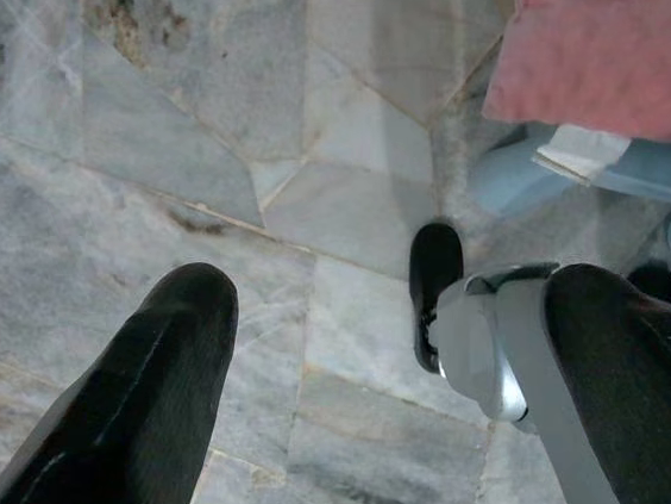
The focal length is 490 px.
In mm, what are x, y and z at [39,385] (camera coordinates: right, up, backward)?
(-432, -195, -721)

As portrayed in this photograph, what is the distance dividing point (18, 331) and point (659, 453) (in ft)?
2.724

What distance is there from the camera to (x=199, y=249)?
67.0cm

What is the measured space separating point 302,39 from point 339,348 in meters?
0.409

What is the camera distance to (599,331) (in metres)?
0.080

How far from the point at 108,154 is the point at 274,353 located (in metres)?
0.355

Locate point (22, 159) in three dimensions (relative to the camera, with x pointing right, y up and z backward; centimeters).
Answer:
(-43.6, 12.9, -69.0)

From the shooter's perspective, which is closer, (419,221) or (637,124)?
(637,124)

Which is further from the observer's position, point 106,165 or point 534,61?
point 106,165

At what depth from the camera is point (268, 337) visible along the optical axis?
0.668 metres

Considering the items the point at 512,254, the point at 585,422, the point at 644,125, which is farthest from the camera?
the point at 512,254

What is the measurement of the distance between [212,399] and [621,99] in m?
0.283

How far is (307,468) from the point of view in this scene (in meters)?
0.681

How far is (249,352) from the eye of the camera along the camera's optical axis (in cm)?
67.3

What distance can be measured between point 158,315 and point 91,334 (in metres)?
0.712

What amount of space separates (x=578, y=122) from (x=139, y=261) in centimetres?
58.6

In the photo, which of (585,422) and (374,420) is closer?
(585,422)

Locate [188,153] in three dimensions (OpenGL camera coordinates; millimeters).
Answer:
(-198, 133, -662)

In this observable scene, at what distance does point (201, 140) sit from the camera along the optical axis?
657 millimetres

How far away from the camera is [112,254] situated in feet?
2.258

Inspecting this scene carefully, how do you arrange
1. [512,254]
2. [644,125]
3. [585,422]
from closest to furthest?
1. [585,422]
2. [644,125]
3. [512,254]

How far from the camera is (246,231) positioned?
659 millimetres

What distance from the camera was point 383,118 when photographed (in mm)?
625
